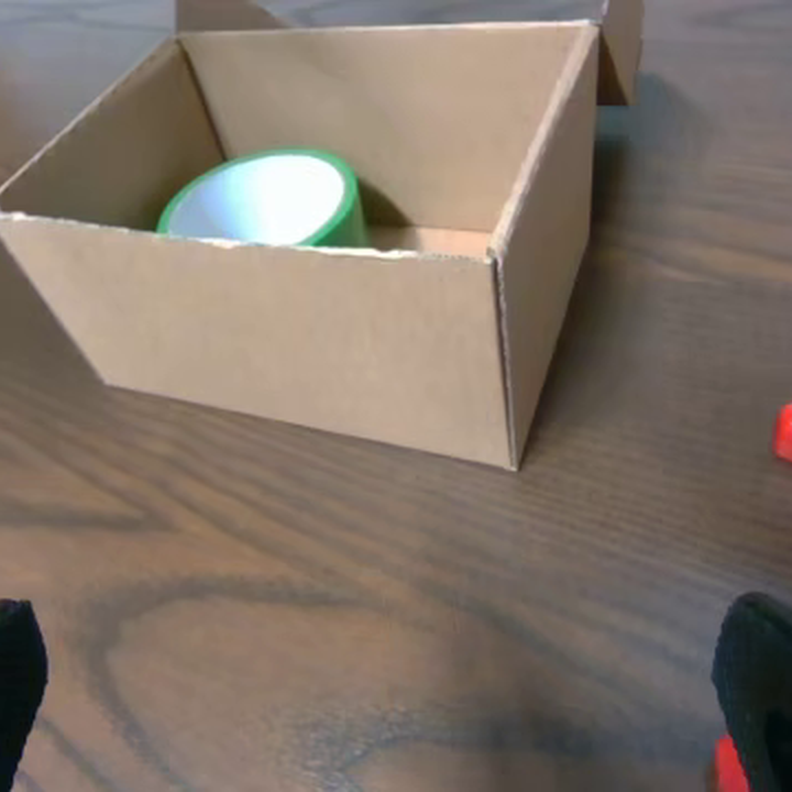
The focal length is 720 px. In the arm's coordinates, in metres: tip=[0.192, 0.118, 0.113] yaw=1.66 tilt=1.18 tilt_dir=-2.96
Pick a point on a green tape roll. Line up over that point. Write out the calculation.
Green tape roll: pixel (280, 196)
Spot straight below the gripper: below the image
Offset right in the image ~ -0.064 m
Offset up in the image ~ 0.253 m
Image right, in the arm's axes = (cos(yaw), sin(yaw)) = (cos(1.66), sin(1.66)) = (-0.089, 0.996)
Image up, in the arm's axes = (-sin(yaw), cos(yaw)) = (-0.996, -0.089)
Move = offset right * image right + offset up * image up = -0.064 * (-0.089, 0.996) + 0.253 * (-0.996, -0.089) = (-0.246, -0.086) m
New position = tip + move = (0.192, 0.118) + (-0.246, -0.086) = (-0.054, 0.032) m
Length of the move = sqrt((-0.246)**2 + (-0.086)**2) = 0.261 m
Lined up already (within 0.02 m)? 0.261 >= 0.02, so no
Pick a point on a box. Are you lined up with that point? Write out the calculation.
Box: pixel (383, 344)
Spot straight below the gripper: below the image
Offset right in the image ~ -0.010 m
Offset up in the image ~ 0.122 m
Image right, in the arm's axes = (cos(yaw), sin(yaw)) = (cos(1.66), sin(1.66)) = (-0.089, 0.996)
Image up, in the arm's axes = (-sin(yaw), cos(yaw)) = (-0.996, -0.089)
Move = offset right * image right + offset up * image up = -0.010 * (-0.089, 0.996) + 0.122 * (-0.996, -0.089) = (-0.121, -0.021) m
New position = tip + move = (0.192, 0.118) + (-0.121, -0.021) = (0.071, 0.097) m
Length of the move = sqrt((-0.121)**2 + (-0.021)**2) = 0.123 m
Lined up (within 0.02 m)? 0.123 >= 0.02, so no
